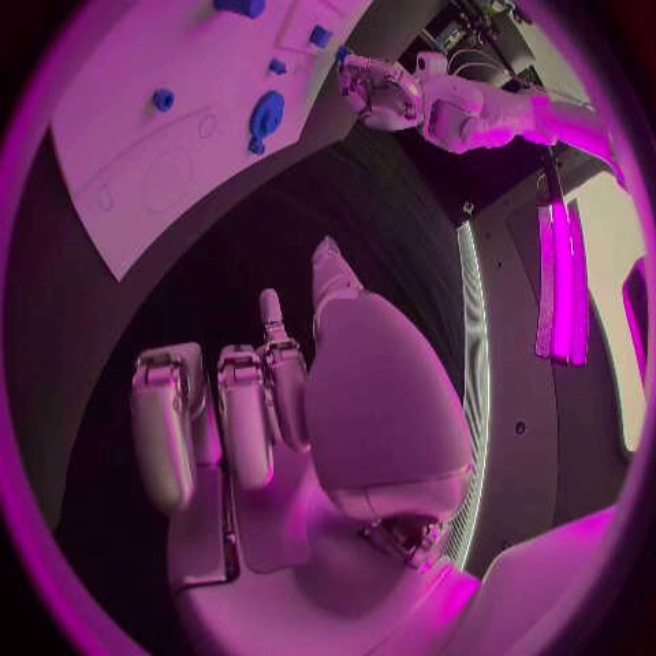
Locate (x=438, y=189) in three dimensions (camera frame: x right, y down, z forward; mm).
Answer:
(1721, -1661, 2149)

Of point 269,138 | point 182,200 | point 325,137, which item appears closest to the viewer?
point 182,200

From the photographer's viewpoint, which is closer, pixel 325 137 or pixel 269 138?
pixel 269 138

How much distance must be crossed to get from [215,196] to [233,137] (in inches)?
3.42

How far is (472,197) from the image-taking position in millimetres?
1922

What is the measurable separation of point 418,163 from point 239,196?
292.7cm

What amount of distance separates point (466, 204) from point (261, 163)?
312.7 centimetres

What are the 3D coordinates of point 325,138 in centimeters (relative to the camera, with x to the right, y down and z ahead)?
(0.9, -47.3, 46.1)

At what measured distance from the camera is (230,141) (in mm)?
173

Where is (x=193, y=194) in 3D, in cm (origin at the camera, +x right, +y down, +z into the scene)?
(-16.8, -13.8, 18.0)

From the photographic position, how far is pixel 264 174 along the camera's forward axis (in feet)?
1.072

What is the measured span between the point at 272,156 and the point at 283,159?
0.059 m

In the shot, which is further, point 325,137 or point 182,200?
point 325,137

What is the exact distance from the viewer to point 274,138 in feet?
0.831

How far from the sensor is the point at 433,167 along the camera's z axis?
201.7 cm

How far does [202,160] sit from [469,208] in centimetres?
327.7

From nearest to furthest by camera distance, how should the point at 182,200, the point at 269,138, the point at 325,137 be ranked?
the point at 182,200
the point at 269,138
the point at 325,137

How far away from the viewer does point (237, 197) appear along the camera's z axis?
296 millimetres

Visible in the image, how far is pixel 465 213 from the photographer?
6.980ft

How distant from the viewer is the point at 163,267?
0.682 feet

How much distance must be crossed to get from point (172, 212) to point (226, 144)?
96 mm

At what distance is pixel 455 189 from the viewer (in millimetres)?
2024
